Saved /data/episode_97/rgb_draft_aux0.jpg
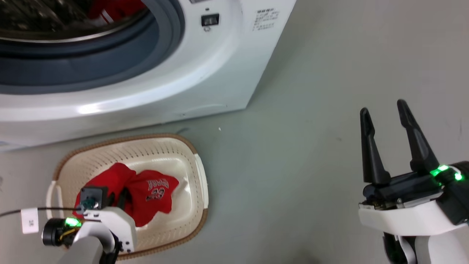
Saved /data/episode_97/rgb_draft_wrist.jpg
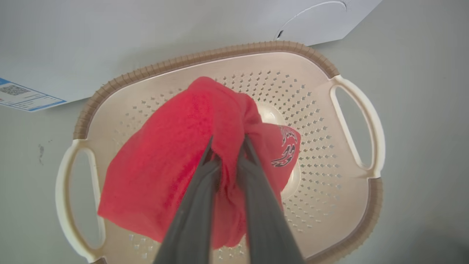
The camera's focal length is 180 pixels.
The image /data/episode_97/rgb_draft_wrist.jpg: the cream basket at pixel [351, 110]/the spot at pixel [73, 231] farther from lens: cream basket at pixel [351, 110]
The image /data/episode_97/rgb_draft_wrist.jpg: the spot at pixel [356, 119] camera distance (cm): 36.2
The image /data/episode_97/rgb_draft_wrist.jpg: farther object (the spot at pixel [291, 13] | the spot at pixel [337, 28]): spot at pixel [337, 28]
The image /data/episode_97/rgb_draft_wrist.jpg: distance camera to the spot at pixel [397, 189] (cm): 33.8
